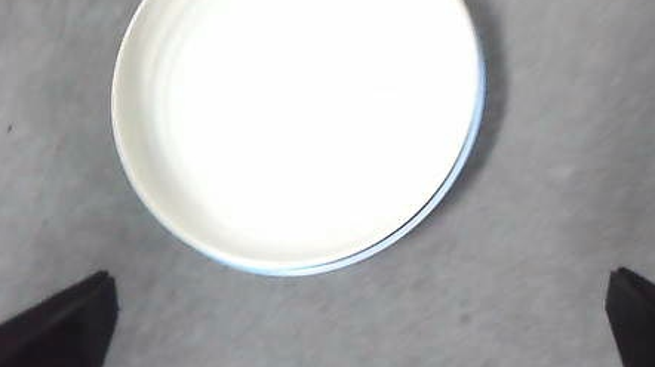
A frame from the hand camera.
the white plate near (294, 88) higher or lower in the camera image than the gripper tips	higher
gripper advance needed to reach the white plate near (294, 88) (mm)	270
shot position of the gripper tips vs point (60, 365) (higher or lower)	higher
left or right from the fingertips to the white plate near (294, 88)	left
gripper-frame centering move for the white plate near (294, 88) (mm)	left 40 / down 46
